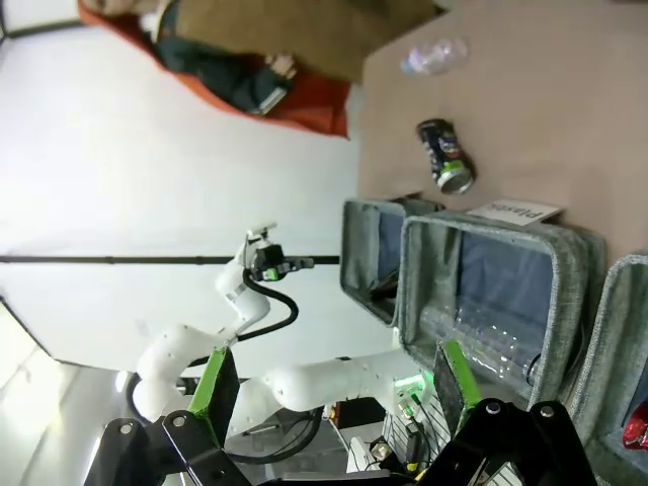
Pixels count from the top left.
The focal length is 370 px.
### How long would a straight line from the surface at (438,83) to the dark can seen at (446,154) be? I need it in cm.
16.8 centimetres

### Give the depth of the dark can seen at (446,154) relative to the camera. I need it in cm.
53.7 centimetres

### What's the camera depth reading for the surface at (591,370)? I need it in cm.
26.0 centimetres

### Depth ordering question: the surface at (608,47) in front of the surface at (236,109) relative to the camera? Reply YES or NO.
YES

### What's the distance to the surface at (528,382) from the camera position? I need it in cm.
37.4 centimetres

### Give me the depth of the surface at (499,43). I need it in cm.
43.9 centimetres

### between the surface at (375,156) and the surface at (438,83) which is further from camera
The surface at (375,156)

